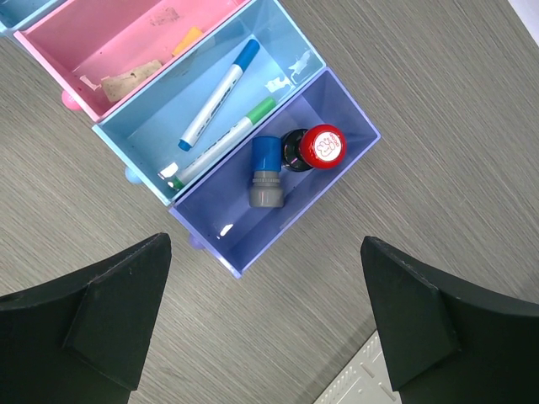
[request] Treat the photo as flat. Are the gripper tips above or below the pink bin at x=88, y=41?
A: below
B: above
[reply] A
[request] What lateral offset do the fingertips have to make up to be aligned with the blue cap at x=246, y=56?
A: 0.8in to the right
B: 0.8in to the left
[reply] B
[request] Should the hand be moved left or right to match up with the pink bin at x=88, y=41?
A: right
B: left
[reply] B
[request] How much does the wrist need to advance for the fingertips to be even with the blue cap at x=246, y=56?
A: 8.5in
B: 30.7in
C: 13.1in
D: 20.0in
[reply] A
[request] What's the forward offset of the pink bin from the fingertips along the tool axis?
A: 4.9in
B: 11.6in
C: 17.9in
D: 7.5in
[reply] D
